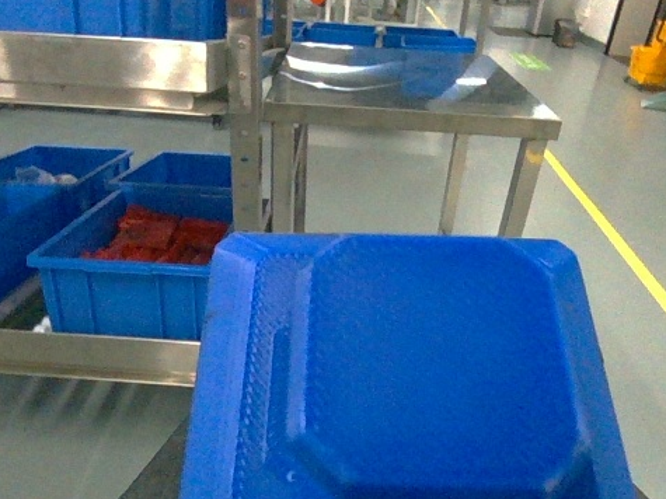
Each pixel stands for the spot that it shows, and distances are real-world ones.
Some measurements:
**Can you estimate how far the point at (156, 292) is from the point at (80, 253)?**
27.6 cm

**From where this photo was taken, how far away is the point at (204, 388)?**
6.7 cm

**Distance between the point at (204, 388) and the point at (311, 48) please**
154.4 cm

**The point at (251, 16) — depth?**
90.1 cm

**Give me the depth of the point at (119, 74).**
80.9 cm

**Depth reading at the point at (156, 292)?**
105.9 cm

